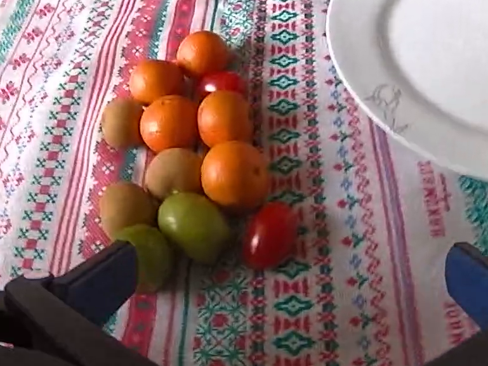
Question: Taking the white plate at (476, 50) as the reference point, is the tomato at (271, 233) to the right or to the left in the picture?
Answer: left

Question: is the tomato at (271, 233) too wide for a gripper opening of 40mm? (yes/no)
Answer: No.

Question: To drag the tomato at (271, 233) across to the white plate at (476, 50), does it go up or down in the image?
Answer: up

